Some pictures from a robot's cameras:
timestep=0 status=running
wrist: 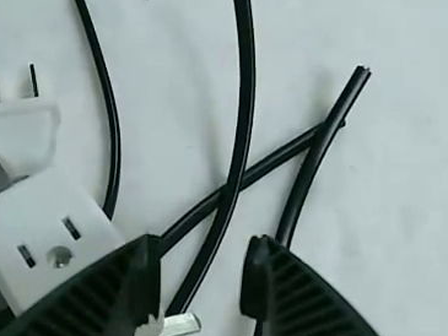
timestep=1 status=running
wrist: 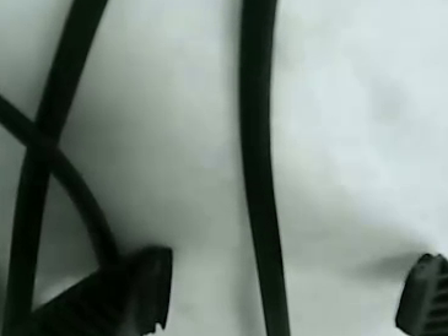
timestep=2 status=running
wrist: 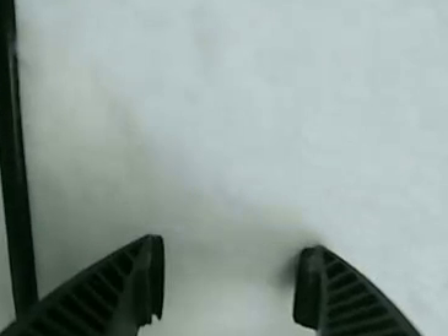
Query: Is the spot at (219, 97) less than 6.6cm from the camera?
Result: No.
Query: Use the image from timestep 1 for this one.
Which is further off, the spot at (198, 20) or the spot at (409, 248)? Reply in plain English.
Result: Looking at the spot at (198, 20) and the spot at (409, 248), the one further back is the spot at (409, 248).
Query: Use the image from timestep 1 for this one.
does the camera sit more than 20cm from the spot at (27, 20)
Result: No.
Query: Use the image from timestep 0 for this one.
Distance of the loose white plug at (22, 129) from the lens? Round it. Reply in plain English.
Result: The camera sees the loose white plug at (22, 129) at a depth of 17cm.
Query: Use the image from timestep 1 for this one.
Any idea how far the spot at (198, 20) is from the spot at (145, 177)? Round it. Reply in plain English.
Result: A straight line from the spot at (198, 20) to the spot at (145, 177) would be 4cm long.
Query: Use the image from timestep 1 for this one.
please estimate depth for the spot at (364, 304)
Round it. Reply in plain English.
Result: Relative to the camera, the spot at (364, 304) sits at a depth of 14cm.
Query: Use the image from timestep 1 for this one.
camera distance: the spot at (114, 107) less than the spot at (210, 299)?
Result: Yes.
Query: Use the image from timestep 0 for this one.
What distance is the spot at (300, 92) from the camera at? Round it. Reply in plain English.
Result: The spot at (300, 92) sits 20cm from the camera.
